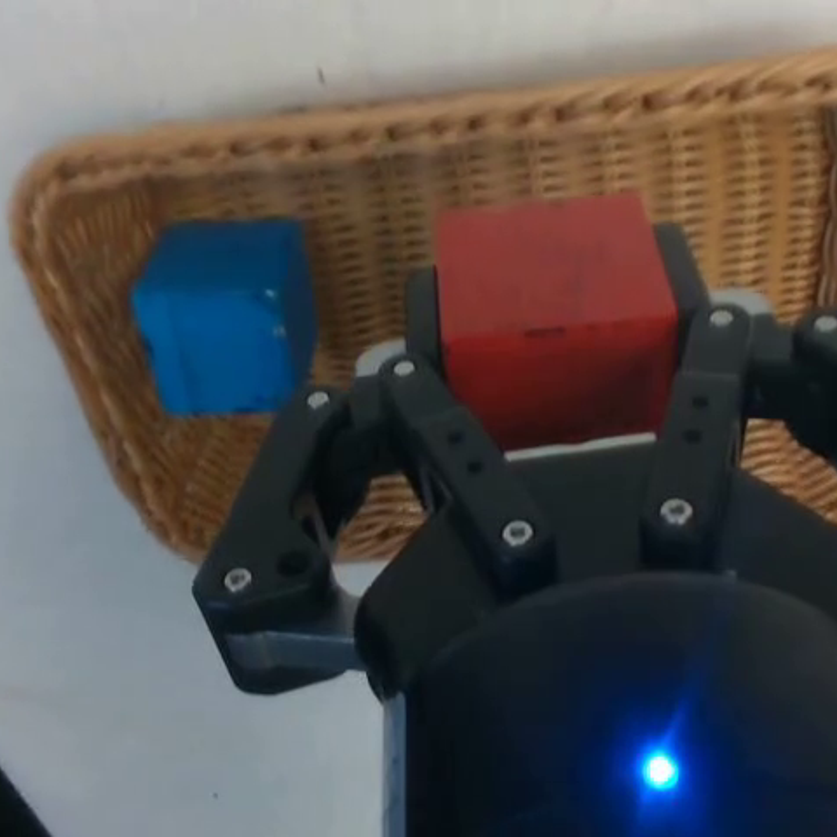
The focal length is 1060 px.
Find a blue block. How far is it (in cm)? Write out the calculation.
Pixel: (222, 297)
Opposite edges: (221, 222), (228, 412)
Size in pixels = √((228 - 221)² + (412 - 222)²) = 190 px
Physical size ≈ 6.7 cm
Distance = focal length × physical size / size in pixels = 1060 × 6.7 / 190 = 37.4 cm
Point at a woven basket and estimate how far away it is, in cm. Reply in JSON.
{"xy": [804, 166], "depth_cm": 37.1}
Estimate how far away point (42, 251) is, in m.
0.33
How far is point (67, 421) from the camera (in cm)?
46.4
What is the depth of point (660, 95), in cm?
30.0
